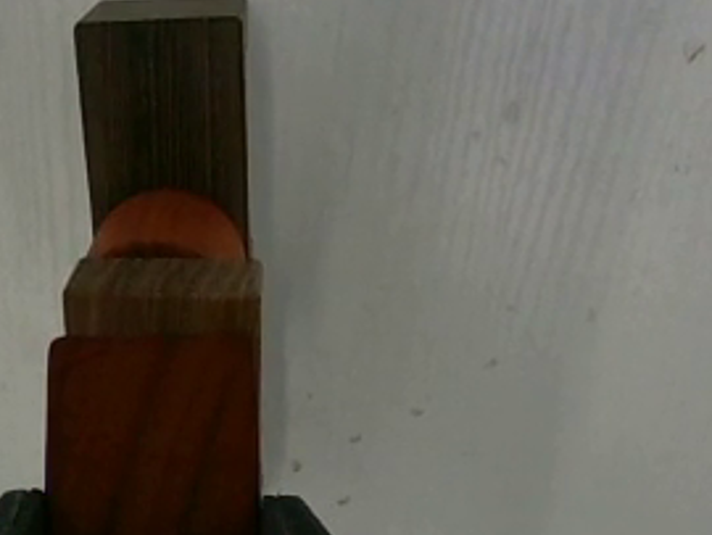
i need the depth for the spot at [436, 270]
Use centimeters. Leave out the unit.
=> 23.8
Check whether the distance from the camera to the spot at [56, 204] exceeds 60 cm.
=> Nope
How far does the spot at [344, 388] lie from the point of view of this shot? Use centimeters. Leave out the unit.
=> 24.6
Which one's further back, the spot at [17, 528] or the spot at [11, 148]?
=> spot at [11, 148]
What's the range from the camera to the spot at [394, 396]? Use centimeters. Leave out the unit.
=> 24.8
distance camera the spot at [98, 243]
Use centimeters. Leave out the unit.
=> 17.2
